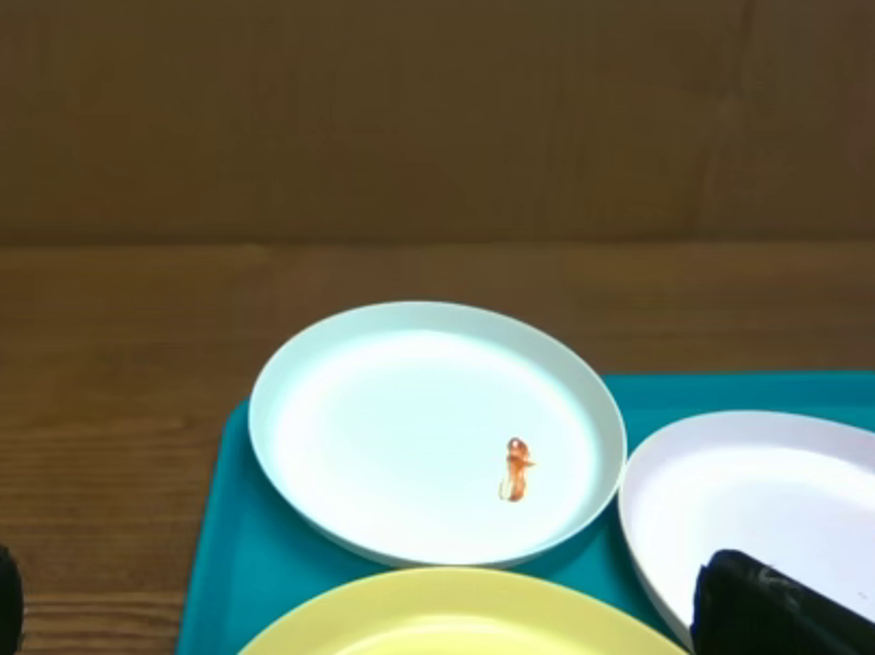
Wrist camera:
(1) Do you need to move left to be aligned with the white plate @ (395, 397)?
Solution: nope
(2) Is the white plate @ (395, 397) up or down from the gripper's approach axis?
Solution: Shift down.
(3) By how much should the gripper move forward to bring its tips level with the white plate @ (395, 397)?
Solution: It's 10.4 in.
